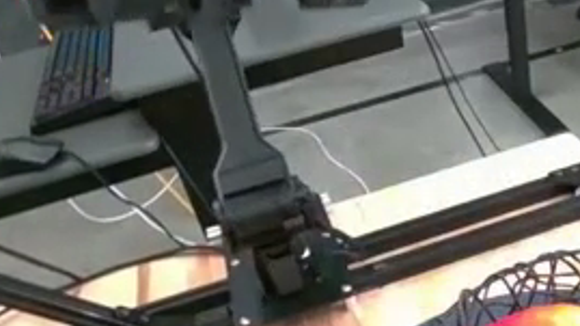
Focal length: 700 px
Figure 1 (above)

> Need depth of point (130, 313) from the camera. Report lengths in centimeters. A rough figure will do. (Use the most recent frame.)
72
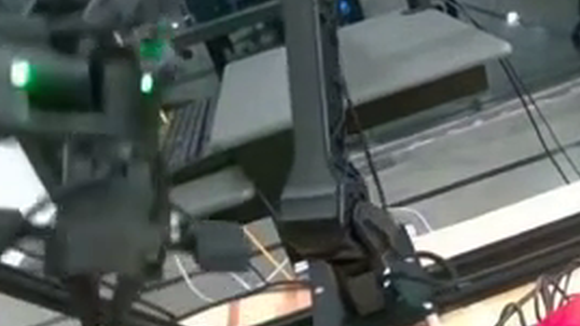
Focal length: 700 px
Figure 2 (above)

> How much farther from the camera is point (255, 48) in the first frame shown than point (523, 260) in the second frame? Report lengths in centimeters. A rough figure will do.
36
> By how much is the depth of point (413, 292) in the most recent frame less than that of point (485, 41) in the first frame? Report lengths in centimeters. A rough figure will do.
267
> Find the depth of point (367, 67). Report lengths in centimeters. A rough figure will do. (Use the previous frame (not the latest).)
343
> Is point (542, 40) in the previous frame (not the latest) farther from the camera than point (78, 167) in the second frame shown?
Yes
